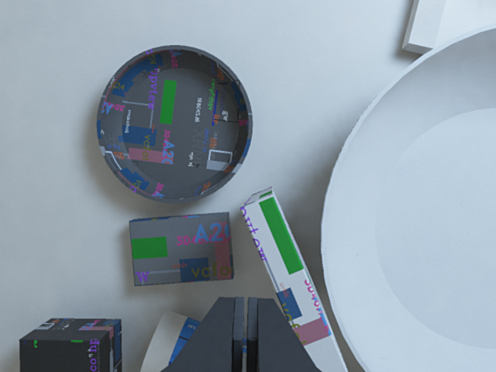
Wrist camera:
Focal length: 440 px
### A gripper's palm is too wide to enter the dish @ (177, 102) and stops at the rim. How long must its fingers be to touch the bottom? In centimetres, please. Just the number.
2

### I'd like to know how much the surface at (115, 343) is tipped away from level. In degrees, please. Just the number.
90

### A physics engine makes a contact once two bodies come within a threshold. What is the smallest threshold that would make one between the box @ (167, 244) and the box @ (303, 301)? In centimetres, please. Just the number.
2

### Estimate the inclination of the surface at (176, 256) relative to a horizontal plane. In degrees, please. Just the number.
0

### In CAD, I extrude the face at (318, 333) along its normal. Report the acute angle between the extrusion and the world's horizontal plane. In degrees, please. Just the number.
90

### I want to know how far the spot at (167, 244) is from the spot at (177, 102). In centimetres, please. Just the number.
10

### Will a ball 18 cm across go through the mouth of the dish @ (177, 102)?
no

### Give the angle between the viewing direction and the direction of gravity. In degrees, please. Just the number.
3

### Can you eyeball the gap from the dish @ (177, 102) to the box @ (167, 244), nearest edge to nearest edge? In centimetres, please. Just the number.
1

